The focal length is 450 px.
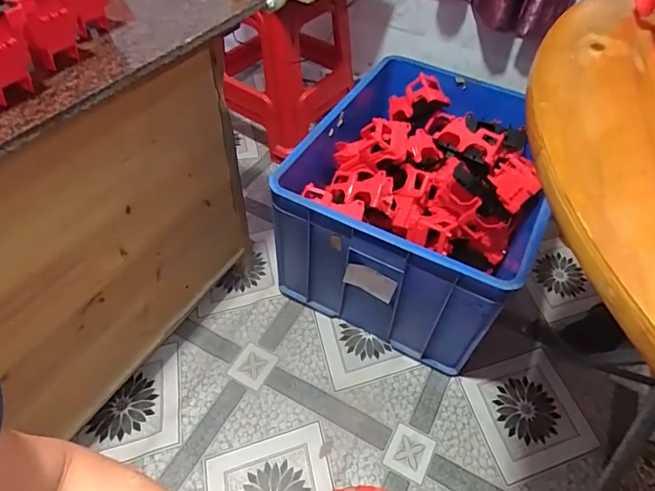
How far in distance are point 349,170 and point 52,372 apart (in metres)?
0.664

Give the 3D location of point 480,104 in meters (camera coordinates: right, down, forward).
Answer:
(0.389, -0.360, 1.159)

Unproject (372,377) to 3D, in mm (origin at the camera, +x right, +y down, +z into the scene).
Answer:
(97, 284, 980)

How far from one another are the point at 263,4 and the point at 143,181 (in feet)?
1.185

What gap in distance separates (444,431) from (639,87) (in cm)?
71.9

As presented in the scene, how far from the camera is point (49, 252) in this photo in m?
0.620

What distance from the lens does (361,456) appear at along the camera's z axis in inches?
34.29

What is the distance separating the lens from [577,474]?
0.870 m

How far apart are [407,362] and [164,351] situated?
544 millimetres

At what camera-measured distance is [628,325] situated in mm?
250

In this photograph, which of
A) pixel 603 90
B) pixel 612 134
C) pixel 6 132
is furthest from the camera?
pixel 6 132

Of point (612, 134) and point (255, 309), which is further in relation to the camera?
point (255, 309)

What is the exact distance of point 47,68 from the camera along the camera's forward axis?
1.740 ft

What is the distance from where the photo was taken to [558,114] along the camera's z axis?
37.0 centimetres

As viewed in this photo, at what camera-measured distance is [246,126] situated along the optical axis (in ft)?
5.718

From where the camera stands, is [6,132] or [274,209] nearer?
[6,132]

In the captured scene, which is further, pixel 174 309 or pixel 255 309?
pixel 255 309

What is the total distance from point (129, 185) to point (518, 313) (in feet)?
2.966

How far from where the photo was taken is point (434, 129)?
1157mm

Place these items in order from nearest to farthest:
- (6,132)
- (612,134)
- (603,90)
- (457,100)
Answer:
1. (612,134)
2. (603,90)
3. (6,132)
4. (457,100)

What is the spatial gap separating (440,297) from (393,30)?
3.565 feet

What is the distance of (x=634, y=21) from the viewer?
518 millimetres

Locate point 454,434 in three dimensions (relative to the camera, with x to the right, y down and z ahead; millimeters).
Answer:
(254, 378, 907)
